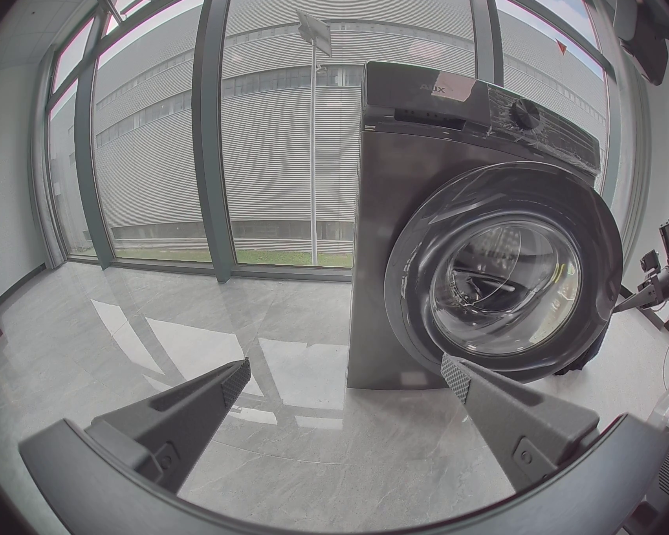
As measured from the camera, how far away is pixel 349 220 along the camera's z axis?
1.106m

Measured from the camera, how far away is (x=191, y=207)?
111.1 cm

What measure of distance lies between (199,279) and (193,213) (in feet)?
1.411

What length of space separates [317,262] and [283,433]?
3.013 feet

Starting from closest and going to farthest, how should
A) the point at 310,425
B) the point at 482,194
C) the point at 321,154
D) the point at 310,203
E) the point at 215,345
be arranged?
the point at 482,194
the point at 310,425
the point at 215,345
the point at 321,154
the point at 310,203

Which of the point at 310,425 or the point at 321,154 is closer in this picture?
the point at 310,425

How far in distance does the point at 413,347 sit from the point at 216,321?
2.861 ft

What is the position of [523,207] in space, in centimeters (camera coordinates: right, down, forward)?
(34.9, -10.8, 28.1)

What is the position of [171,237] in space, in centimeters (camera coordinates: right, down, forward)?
(-116.4, -20.1, 122.2)

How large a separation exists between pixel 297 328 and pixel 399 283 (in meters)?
0.633

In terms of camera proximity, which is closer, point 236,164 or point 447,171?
point 447,171

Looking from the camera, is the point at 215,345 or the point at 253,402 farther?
the point at 215,345

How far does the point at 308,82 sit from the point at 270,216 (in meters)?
0.746

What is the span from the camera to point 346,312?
97.8 centimetres

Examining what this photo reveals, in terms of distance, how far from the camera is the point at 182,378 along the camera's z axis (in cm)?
60.1

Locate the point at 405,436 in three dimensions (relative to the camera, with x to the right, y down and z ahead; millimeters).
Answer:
(199, 491, 468)

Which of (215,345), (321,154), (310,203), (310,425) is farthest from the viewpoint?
(310,203)

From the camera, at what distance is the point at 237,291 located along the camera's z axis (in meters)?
1.117

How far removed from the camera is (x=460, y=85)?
219 mm

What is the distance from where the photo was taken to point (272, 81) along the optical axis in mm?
777

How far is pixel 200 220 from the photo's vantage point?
114.6 cm

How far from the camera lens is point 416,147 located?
0.281m

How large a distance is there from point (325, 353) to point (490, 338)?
1.848 feet
